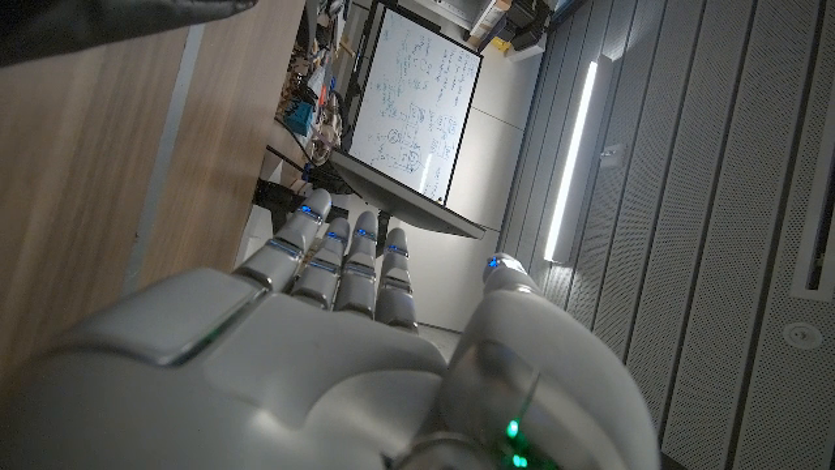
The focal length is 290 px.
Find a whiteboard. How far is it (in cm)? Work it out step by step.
Location: (424, 69)
Endpoints: (365, 92), (464, 118)
Size in the image = √((464 - 365)² + (118 - 92)²) = 102 px
Actual size ≈ 75.2 cm
Depth = focal length × actual size / size in the image = 290 × 75.2 / 102 = 213.8 cm
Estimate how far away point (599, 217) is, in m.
1.678
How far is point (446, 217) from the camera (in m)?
0.637
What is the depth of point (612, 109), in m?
1.776
